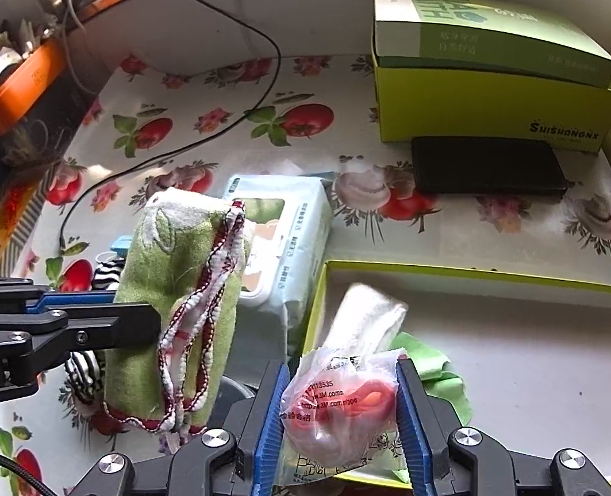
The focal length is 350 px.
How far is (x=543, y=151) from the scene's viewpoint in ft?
1.016

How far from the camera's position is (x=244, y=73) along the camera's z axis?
1.693ft

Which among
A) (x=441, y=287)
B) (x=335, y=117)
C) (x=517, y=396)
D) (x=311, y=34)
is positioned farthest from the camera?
(x=311, y=34)

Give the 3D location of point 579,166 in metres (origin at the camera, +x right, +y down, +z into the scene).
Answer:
(0.304, -0.101, 0.303)

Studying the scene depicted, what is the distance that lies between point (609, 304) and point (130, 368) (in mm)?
340

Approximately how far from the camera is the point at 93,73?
54.1 cm

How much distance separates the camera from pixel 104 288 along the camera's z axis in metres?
0.326

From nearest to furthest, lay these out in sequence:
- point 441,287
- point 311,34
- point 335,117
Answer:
point 441,287 < point 335,117 < point 311,34

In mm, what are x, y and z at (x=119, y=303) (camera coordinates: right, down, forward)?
(-80, 22, 135)

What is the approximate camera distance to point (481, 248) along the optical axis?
0.920 feet

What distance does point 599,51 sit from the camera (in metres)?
0.215

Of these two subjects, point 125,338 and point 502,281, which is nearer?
point 125,338

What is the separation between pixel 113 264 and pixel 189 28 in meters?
0.388

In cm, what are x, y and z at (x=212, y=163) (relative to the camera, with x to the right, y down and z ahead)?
(-11.4, -10.4, 41.4)

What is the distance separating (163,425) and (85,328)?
53 mm

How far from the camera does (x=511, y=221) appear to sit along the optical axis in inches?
11.30

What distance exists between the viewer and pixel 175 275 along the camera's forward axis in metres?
0.148

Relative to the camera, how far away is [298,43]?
18.57 inches

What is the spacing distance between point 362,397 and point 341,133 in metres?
0.344

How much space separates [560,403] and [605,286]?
0.324ft

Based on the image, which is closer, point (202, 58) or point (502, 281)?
point (502, 281)

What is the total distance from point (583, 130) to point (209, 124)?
0.473 metres

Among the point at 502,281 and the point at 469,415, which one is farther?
the point at 502,281
